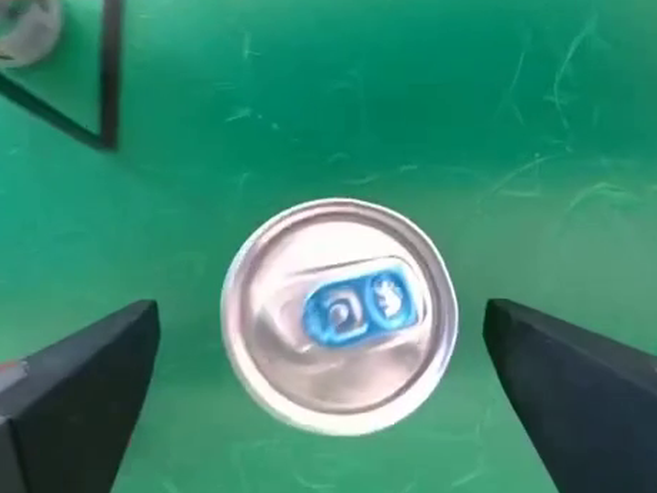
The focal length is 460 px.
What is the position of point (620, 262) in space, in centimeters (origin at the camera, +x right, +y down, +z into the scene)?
(14.3, 0.8, 24.0)

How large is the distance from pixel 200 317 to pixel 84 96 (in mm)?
142

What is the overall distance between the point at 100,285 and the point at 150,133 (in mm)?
88

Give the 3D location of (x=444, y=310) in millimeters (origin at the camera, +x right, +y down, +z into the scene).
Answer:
(26, 15, 108)

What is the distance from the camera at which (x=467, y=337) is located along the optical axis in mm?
237

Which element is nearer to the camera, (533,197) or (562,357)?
(562,357)

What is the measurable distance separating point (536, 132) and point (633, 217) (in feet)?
0.208

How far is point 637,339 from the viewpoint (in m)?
0.237

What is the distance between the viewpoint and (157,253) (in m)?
0.244

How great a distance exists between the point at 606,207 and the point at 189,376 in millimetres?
229

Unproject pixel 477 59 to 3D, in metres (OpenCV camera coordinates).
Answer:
(0.077, -0.098, 0.249)

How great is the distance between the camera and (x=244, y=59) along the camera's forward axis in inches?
9.92

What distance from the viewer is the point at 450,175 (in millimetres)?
244

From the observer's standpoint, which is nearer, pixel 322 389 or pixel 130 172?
pixel 322 389

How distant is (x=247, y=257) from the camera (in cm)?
10.8

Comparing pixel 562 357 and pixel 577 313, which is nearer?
pixel 562 357

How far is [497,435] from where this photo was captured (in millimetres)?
233

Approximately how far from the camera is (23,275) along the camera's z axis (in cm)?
24.5

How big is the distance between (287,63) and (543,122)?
0.136 meters

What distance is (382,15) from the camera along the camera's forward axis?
0.252 meters

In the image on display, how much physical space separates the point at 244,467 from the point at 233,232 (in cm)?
12.2
